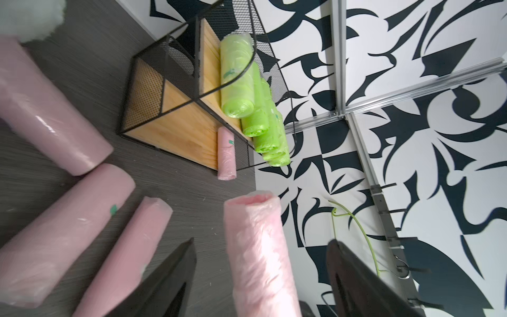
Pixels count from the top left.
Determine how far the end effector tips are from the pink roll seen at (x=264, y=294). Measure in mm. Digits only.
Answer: 67
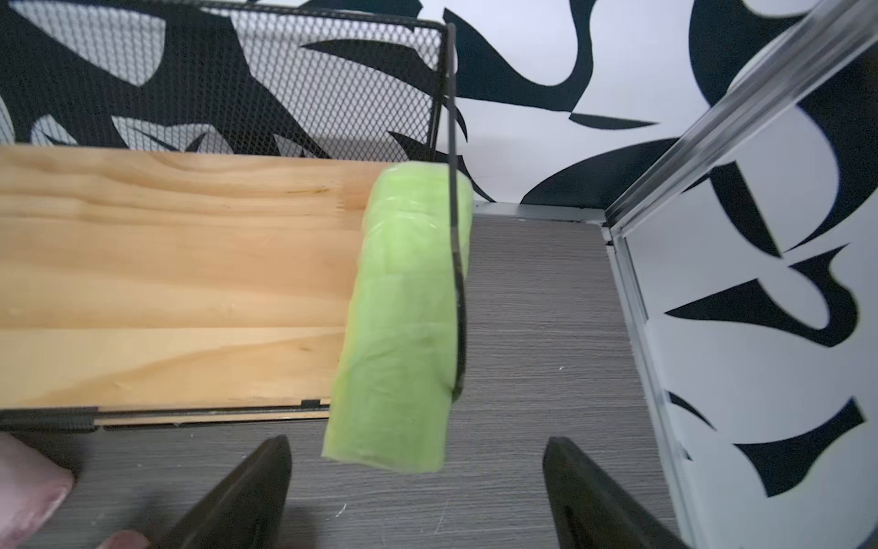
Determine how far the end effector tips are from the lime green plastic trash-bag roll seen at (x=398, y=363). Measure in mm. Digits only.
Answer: 33
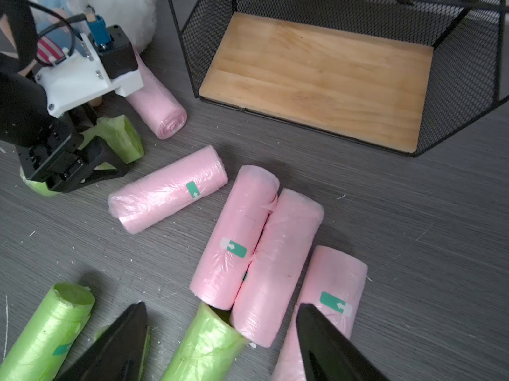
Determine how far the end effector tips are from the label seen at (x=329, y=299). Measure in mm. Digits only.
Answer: 138
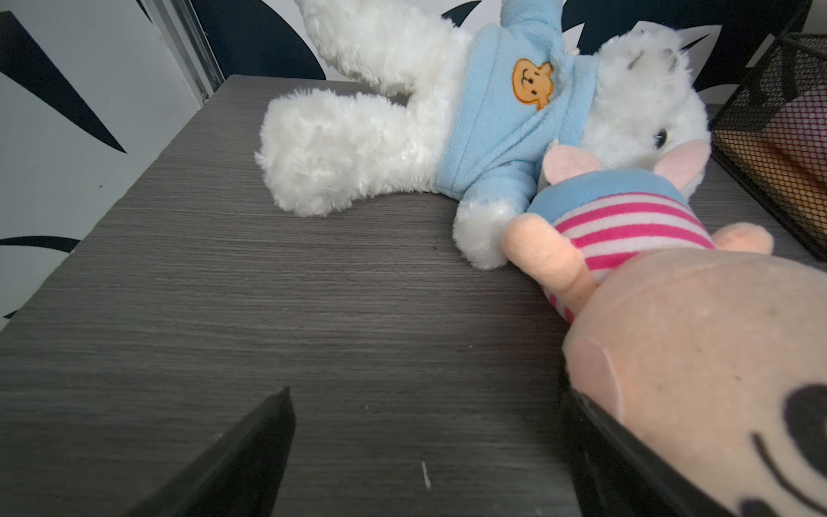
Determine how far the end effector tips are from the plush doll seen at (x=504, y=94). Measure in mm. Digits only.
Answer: 166
